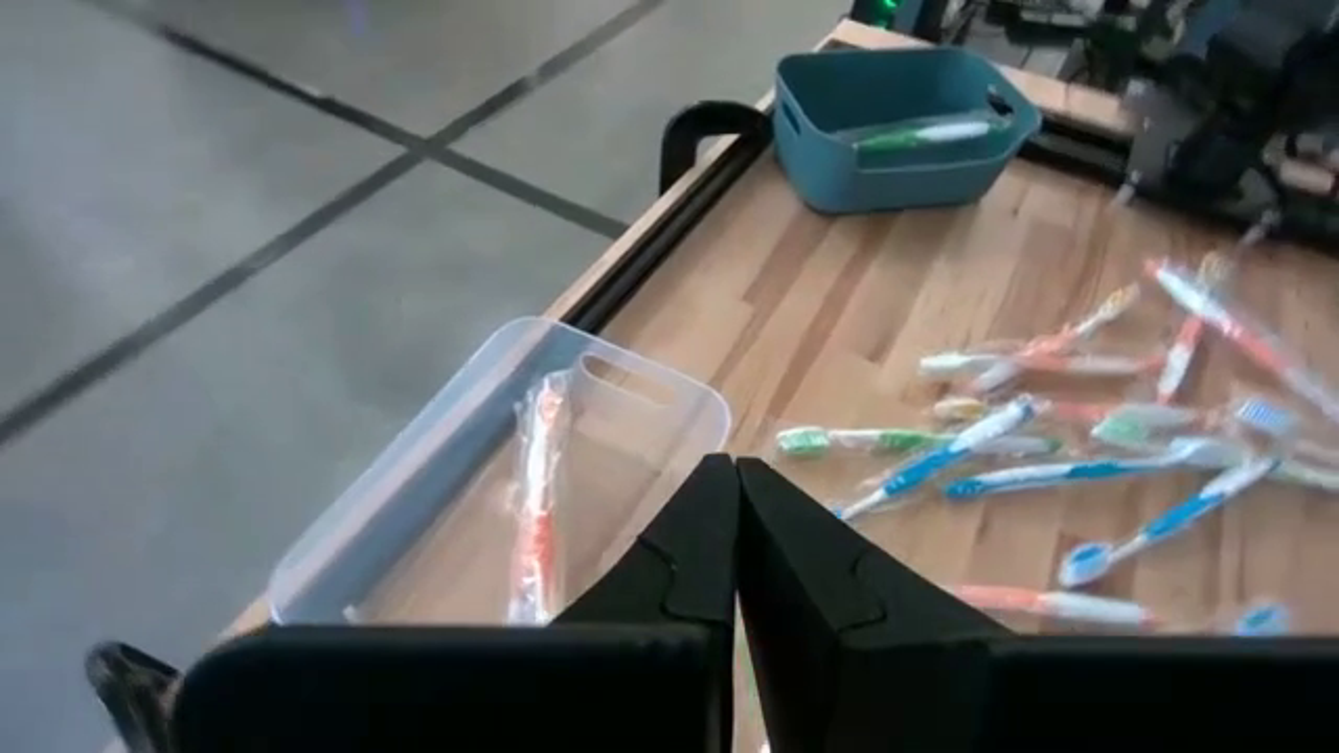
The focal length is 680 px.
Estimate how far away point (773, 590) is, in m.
0.079
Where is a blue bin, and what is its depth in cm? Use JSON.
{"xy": [848, 90], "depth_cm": 62.3}
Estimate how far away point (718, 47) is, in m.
2.619
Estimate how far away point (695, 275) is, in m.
0.529
